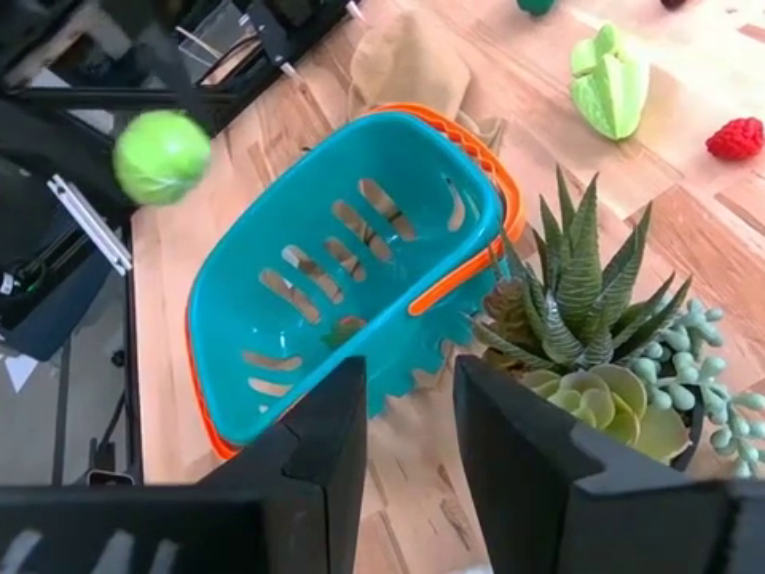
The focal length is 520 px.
Input: Relative to my gripper, is the spiky potted plant on the left or the right?
Output: Right
Input: how far left-right is the red strawberry at [733, 144] relative to the hand
(Unit: millimetres)
Output: Right 197 mm
Input: how much further does the gripper need to advance to be level with the spiky potted plant
(Unit: millimetres)
Output: 98 mm
Input: how far do I still have to push forward to be even with the red strawberry at [733, 144]
(Unit: millimetres)
Output: 205 mm
